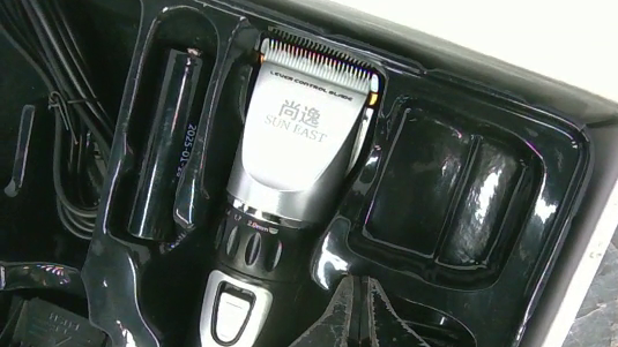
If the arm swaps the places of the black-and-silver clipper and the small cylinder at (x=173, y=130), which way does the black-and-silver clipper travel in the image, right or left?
left
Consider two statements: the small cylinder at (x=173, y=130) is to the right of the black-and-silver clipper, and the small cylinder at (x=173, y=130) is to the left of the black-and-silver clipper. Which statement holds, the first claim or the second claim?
the second claim
